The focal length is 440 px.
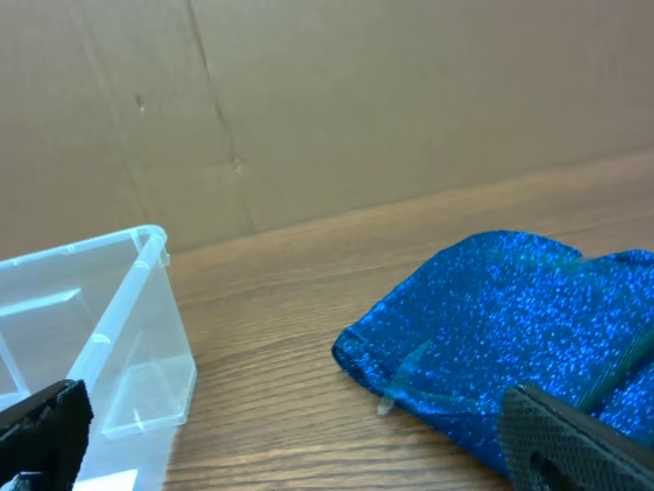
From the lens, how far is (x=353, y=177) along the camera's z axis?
63.4cm

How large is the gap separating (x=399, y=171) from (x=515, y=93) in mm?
179

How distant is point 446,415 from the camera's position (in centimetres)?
26.3

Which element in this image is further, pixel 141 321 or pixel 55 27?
pixel 55 27

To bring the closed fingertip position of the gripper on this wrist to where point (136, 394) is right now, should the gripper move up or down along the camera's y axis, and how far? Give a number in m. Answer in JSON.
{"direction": "down", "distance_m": 0.063}

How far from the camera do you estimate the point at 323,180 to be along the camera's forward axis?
2.077 ft

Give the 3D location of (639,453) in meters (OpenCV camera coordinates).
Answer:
(0.044, 0.029, 0.066)

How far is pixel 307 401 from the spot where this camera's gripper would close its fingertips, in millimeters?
262

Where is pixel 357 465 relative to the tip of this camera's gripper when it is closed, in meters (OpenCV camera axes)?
(0.027, 0.107, 0.191)

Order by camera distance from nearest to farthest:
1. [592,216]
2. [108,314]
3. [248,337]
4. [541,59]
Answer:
[108,314]
[248,337]
[592,216]
[541,59]

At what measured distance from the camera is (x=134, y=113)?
1.891ft

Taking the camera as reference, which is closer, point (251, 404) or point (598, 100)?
point (251, 404)

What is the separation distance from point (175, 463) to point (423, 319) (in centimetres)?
21.0

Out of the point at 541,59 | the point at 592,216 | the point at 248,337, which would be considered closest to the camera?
the point at 248,337

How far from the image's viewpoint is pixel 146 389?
294 mm

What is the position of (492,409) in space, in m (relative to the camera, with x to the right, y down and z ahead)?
(0.091, 0.091, 0.250)

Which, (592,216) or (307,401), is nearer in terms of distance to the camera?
(307,401)

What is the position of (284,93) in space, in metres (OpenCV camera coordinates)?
(-0.058, -0.201, 0.581)

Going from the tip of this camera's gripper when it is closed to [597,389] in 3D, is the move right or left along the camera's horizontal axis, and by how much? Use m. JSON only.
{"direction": "right", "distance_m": 0.155}

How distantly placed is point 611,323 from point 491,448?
113 mm

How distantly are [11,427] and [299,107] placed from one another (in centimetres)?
56.5

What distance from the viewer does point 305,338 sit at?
0.410 metres

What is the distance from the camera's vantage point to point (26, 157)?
0.589 m

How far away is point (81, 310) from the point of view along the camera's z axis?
1.209 ft

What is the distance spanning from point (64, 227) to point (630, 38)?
0.814m

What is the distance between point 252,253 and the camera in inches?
23.40

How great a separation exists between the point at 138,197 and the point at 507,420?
0.624m
